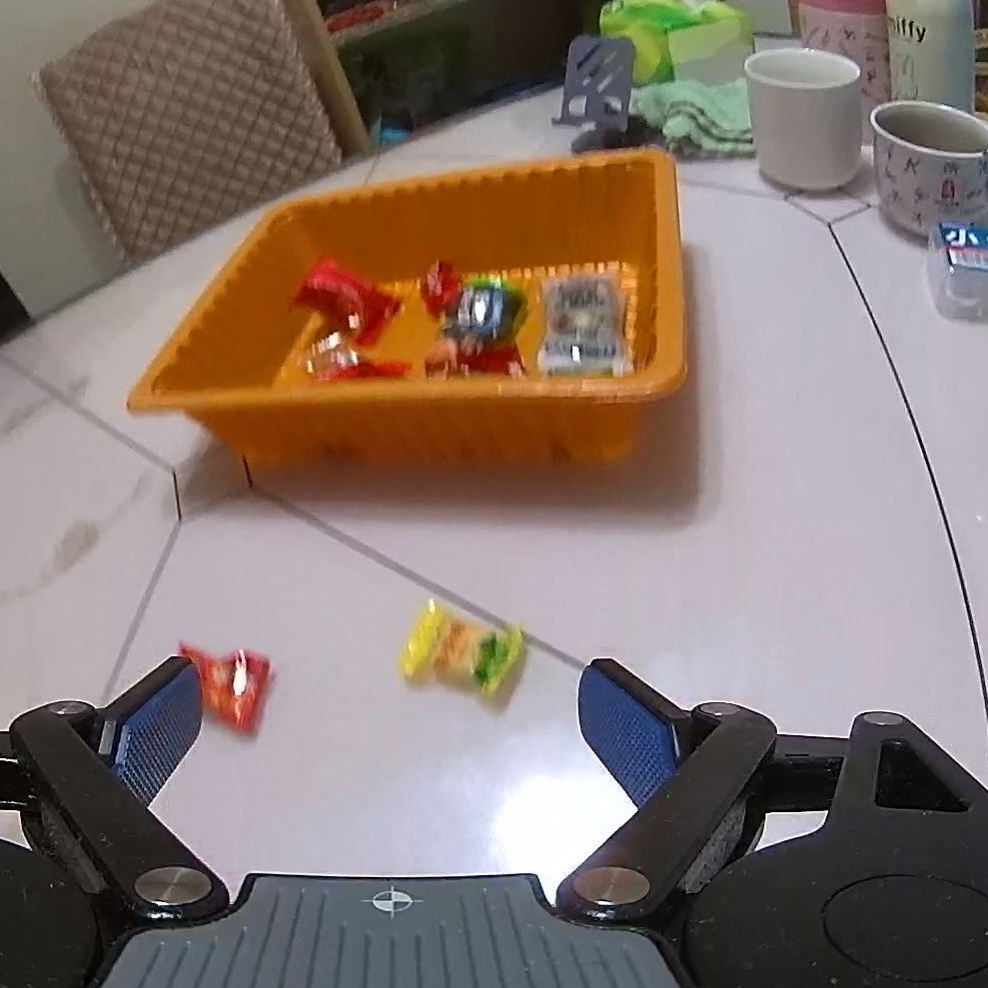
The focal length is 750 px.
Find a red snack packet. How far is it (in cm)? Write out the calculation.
Position in the image: (229, 681)
Opposite edges: (221, 725), (226, 653)
Span in the image = √((226 − 221)² + (725 − 653)²) = 72 px
True span ≈ 3.1 cm
Distance from the camera = focal length × true span ÷ span in the image = 750 × 3.1 ÷ 72 = 32.3 cm
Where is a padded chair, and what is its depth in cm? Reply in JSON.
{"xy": [182, 112], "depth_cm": 110.0}
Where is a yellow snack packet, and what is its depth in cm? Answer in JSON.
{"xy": [461, 651], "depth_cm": 28.2}
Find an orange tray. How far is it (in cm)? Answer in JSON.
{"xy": [234, 412], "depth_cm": 37.0}
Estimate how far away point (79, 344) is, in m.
0.61
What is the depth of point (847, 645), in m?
0.24
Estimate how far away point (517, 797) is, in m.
0.25
